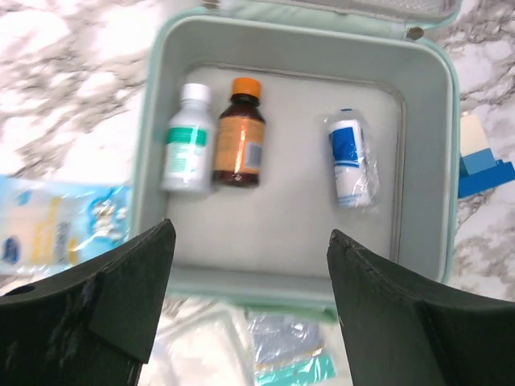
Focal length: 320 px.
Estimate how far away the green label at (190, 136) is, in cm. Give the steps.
Actual size ≈ 3.3 cm
Endpoints: (168, 134), (206, 138)
Apparent size = sqrt((206 - 168)^2 + (138 - 134)^2) = 38 px
Distance from the camera = focal length * actual size / apparent size = 320 * 3.3 / 38 = 27.8 cm
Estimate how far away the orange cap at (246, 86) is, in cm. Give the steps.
Actual size ≈ 2.6 cm
Endpoints: (232, 84), (260, 89)
Apparent size = sqrt((260 - 232)^2 + (89 - 84)^2) = 28 px
Distance from the camera = focal length * actual size / apparent size = 320 * 2.6 / 28 = 29.7 cm
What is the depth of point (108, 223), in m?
0.303
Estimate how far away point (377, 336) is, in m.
0.087
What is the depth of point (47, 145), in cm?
31.6
